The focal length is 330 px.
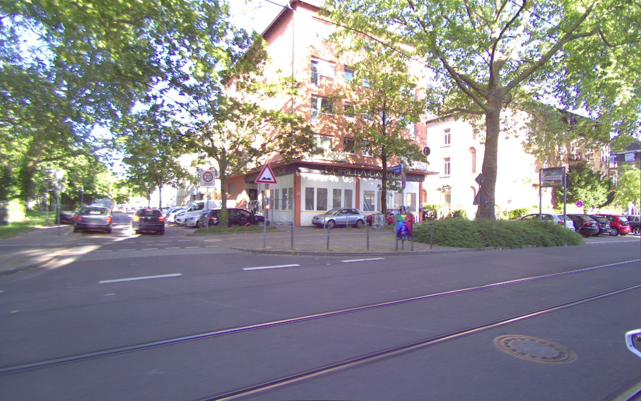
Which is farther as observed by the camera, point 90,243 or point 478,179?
point 478,179

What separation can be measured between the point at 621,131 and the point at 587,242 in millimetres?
23962

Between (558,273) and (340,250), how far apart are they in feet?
19.7

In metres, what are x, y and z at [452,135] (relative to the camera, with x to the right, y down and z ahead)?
(16.18, -8.11, 41.11)

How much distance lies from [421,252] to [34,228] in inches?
774

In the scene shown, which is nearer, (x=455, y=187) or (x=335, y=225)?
(x=335, y=225)

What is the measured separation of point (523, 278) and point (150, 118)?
20530 mm

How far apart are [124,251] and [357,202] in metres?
19.1

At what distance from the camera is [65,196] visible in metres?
76.1

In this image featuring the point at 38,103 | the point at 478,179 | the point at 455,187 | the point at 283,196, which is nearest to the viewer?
the point at 478,179

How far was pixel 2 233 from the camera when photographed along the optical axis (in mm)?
13552

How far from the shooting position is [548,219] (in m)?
16.3

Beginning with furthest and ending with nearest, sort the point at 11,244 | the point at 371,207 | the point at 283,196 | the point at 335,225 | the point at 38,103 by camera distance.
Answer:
the point at 371,207
the point at 283,196
the point at 335,225
the point at 38,103
the point at 11,244

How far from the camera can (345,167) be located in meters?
26.2

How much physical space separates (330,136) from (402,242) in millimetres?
14843

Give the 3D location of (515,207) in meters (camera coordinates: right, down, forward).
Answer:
(20.00, 0.40, 34.08)

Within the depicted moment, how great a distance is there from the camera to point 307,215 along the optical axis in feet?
81.4

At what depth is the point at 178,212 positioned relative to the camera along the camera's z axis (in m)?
25.8

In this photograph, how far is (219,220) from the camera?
18.9m

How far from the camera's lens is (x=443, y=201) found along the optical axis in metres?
38.6

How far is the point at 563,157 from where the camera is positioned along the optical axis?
4476 centimetres

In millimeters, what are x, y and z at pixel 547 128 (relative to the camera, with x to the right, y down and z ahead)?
(14114, -4525, 20698)
